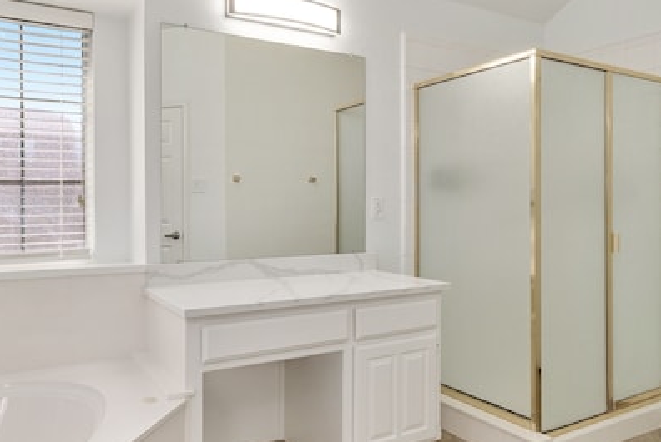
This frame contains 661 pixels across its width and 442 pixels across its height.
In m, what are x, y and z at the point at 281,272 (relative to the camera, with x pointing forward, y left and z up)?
(2.39, 0.24, -0.24)

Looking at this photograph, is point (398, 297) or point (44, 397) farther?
point (398, 297)

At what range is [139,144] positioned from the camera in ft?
6.79

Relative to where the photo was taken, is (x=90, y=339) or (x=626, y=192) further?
(x=626, y=192)

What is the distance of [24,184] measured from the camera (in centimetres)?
205

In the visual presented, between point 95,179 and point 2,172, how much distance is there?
0.36 metres

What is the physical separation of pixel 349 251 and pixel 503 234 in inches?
28.3

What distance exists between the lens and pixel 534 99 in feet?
7.34

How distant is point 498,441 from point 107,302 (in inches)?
70.2

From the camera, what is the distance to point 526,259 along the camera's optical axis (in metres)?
2.33

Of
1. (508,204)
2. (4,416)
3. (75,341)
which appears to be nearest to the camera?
(4,416)

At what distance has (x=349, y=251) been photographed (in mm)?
2609

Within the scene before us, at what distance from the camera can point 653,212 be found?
277cm

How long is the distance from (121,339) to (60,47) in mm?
1279

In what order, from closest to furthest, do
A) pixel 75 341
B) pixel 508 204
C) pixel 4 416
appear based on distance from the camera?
pixel 4 416, pixel 75 341, pixel 508 204

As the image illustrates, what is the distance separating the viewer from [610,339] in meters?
2.58

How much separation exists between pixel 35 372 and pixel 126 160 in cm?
93

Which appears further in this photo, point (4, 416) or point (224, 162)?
point (224, 162)

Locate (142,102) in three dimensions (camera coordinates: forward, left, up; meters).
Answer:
(2.04, 0.78, 0.49)

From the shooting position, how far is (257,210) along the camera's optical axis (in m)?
2.32

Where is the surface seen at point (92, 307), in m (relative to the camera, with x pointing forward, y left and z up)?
(2.00, 0.96, -0.35)

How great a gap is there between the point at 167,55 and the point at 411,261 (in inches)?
64.5

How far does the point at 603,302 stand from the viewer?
8.35 feet
